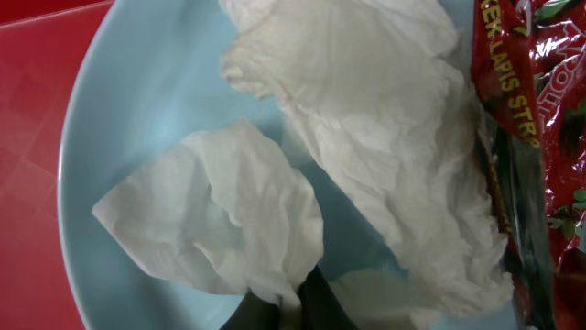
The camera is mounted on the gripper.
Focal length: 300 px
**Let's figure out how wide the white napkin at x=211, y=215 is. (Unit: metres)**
0.058m.

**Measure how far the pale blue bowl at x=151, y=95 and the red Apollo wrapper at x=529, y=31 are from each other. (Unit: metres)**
0.106m.

